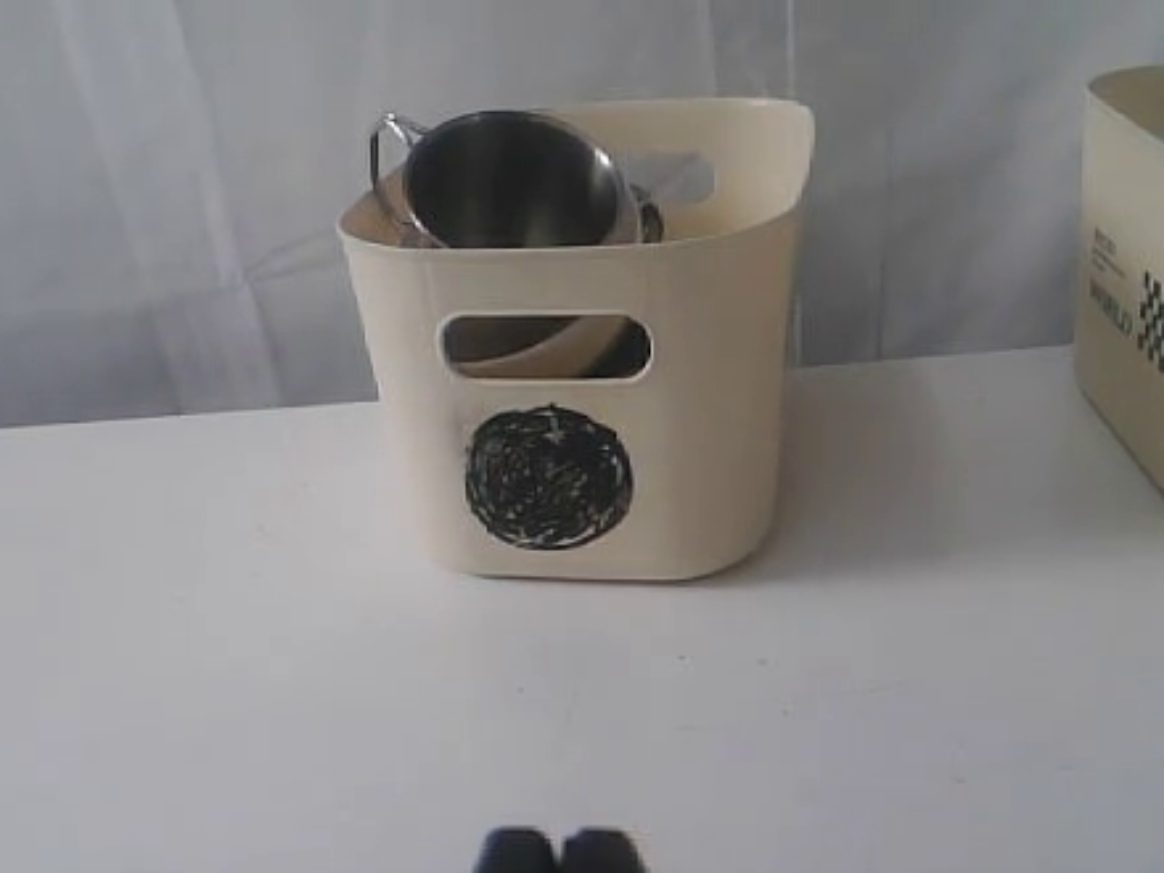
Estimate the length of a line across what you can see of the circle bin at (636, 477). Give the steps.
True span ≈ 15.7 cm
Opposite edges: (366, 338), (784, 338)
Apparent span = 784 − 366 = 418 px
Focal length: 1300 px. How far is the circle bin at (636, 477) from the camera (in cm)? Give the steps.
Depth = focal length × true span ÷ apparent span = 1300 × 15.7 ÷ 418 = 48.8 cm
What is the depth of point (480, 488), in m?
0.510
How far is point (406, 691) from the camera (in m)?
0.477
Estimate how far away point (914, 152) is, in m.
0.725
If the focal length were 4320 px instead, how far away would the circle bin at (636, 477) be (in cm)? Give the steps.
Depth = focal length × true span ÷ apparent span = 4320 × 15.7 ÷ 418 = 162.3 cm
